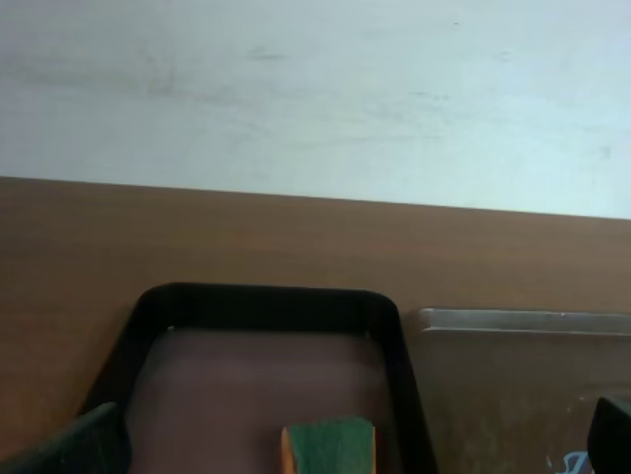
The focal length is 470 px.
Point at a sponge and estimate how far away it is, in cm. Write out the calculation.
Location: (327, 447)
Opposite edges: (283, 468), (375, 468)
Size in pixels = 375 - 283 = 92 px
True size: about 4.9 cm
Depth = focal length * true size / size in pixels = 470 * 4.9 / 92 = 25.0 cm
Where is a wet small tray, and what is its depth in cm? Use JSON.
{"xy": [516, 369], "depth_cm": 37.0}
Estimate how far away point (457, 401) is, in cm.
33.2
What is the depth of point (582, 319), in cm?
42.5
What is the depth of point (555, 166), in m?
0.637
